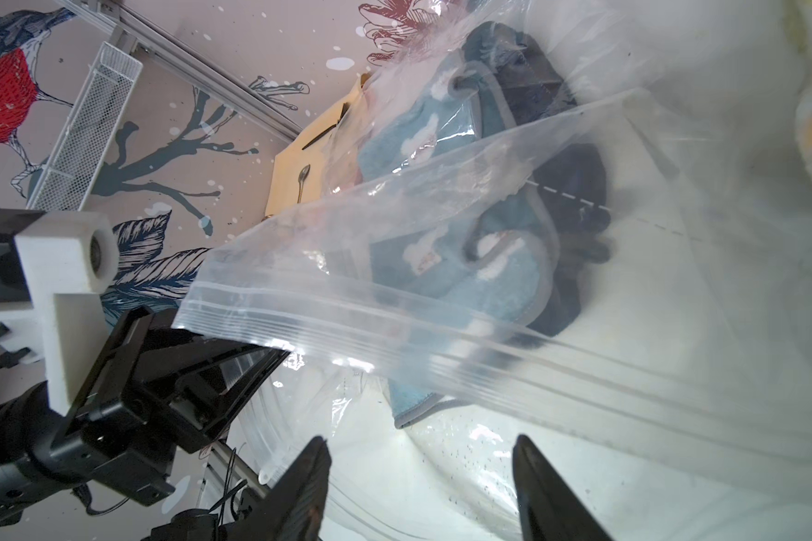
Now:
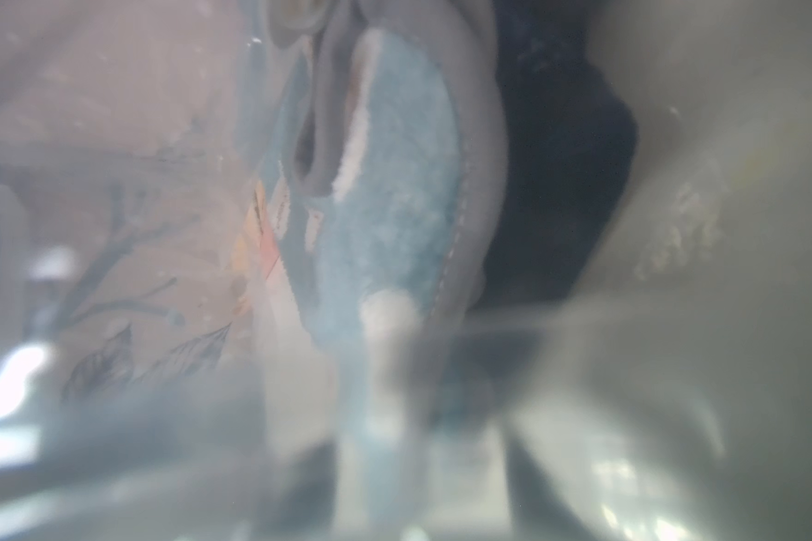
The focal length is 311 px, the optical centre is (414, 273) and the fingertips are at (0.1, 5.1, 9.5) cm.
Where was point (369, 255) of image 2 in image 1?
[490, 306]
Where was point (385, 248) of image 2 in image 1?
[497, 307]
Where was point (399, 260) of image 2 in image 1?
[499, 312]
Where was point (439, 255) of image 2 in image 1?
[512, 317]
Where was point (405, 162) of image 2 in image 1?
[517, 288]
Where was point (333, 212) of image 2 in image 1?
[476, 280]
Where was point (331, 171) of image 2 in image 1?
[480, 266]
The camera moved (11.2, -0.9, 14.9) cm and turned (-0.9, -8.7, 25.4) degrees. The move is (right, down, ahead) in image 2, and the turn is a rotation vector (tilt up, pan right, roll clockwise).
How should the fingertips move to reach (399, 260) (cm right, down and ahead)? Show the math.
Same point in image 1: (499, 312)
Lens distortion: small
Corrected for the turn = (499, 312) rotated by (0.9, 8.7, -25.4) degrees = (559, 256)
Parallax in x = 559 - 399 = 160 px
Pixels from centre = 559 - 414 = 145 px
Depth = (focal length * move right - pixels from centre * move ahead) / parallax = (311 * 11.2 - 145 * 14.9) / 160 = (3483.2 - 2160.5) / 160 = 1322.7 / 160 = 8.3 cm
Right of the camera = (x - centre x) * depth / focal length = (399 - 414) * 8.3 / 311 = -0.4 cm
Down from the camera = (y - centre y) * depth / focal length = (260 - 273) * 8.3 / 311 = -0.3 cm
Offset = (right, down, depth) - fingertips = (-0.4, -0.3, 8.3) - (0.1, 5.1, 9.5) = (-0.5, -5.4, -1.2) cm
Between the fingers? no
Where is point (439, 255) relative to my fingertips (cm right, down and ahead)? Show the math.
Same point in image 1: (512, 317)
Lens distortion: small
Corrected for the turn = (512, 317) rotated by (0.9, 8.7, -25.4) degrees = (575, 255)
Parallax in x = 575 - 439 = 136 px
Pixels from centre = 575 - 414 = 161 px
Depth = (focal length * move right - pixels from centre * move ahead) / parallax = (311 * 11.2 - 161 * 14.9) / 136 = (3483.2 - 2398.9) / 136 = 1084.3 / 136 = 8.0 cm
Right of the camera = (x - centre x) * depth / focal length = (439 - 414) * 8.0 / 311 = 0.6 cm
Down from the camera = (y - centre y) * depth / focal length = (255 - 273) * 8.0 / 311 = -0.5 cm
Offset = (right, down, depth) - fingertips = (0.6, -0.5, 8.0) - (0.1, 5.1, 9.5) = (0.5, -5.6, -1.5) cm
Between the fingers? no
